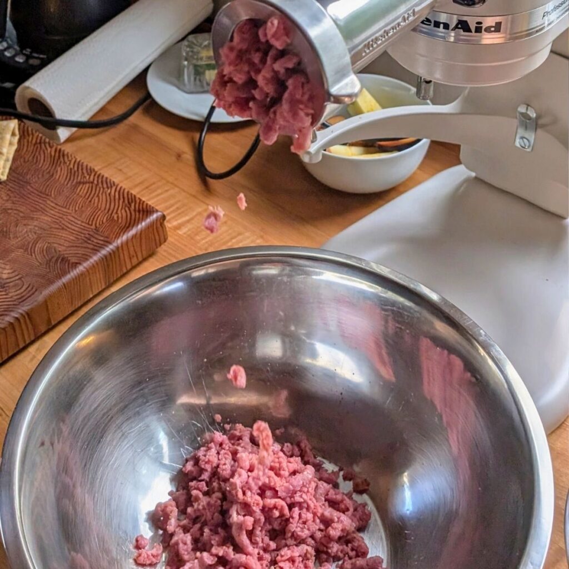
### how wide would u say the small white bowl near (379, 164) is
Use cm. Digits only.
12.2

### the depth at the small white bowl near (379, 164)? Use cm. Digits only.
105.5

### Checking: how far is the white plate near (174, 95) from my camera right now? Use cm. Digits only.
121.1

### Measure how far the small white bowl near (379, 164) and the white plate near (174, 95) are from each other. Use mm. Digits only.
283

